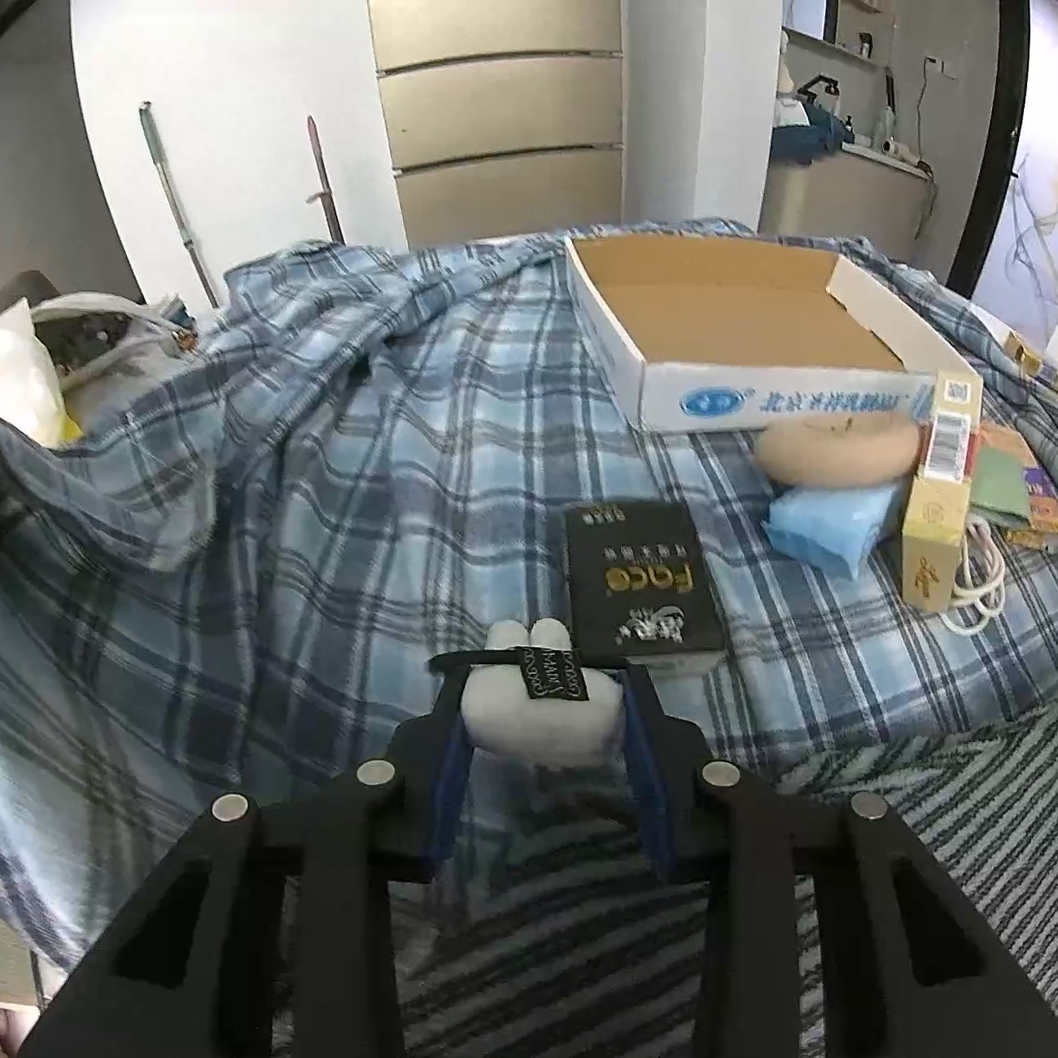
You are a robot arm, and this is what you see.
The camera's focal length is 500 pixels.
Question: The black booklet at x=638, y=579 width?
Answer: I'd put it at 4.8 centimeters.

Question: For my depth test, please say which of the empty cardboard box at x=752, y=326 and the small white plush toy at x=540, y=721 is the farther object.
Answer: The empty cardboard box.

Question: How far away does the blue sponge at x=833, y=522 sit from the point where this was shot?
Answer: It's about 15.8 centimeters away.

